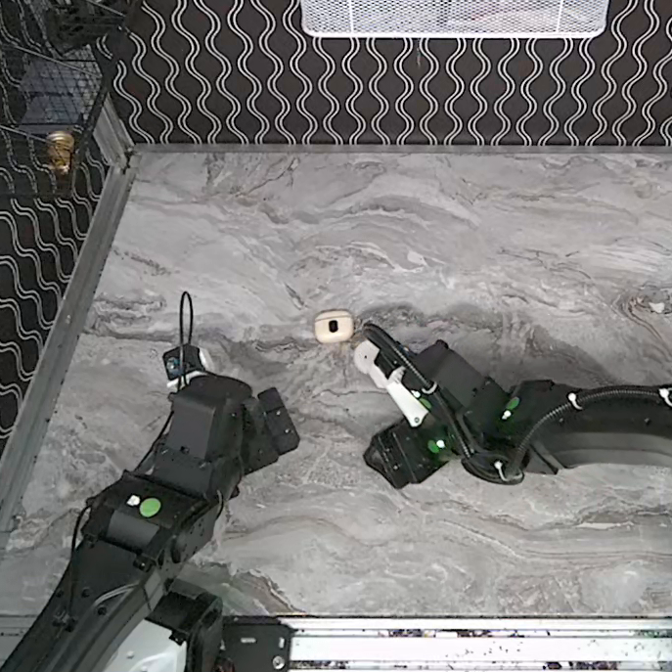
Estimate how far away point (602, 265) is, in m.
1.086
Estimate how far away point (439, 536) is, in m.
0.844
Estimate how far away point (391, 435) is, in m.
0.796
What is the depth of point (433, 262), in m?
1.085
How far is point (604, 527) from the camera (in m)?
0.855
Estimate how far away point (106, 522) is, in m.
0.562
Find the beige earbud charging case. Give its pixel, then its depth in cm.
(331, 328), 99.2 cm
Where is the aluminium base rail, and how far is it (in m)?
(337, 665), 0.772 m
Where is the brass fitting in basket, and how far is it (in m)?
(61, 142), 0.833 m
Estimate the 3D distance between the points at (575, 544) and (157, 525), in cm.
49.1
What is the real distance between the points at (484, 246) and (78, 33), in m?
0.623
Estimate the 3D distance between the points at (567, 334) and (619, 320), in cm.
7.8
